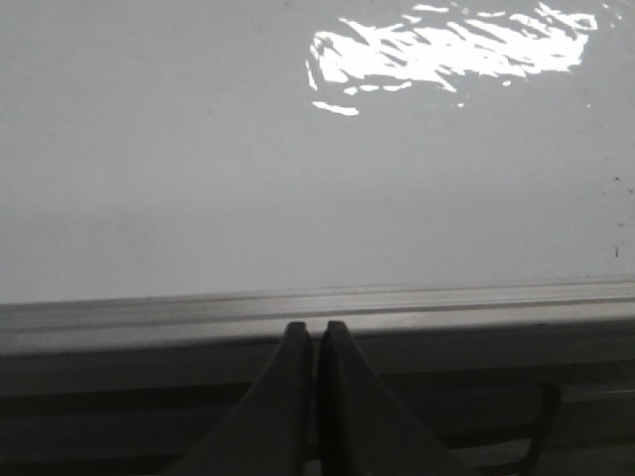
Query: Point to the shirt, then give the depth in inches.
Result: I can't tell, because I don't see any shirt.
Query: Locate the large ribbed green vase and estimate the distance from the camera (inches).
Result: I don't see the large ribbed green vase anywhere in the frame.
Query: Would the edge strip seen at <317, 308> be more than 4 inches from the camera in this shot?
Result: Yep
Query: Taking 4.2 inches as the threshold, is pixel <262, 455> beyond it from the camera?
Result: Nope
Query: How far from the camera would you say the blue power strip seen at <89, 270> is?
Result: I can't answer that: there isn't a blue power strip in the photo.
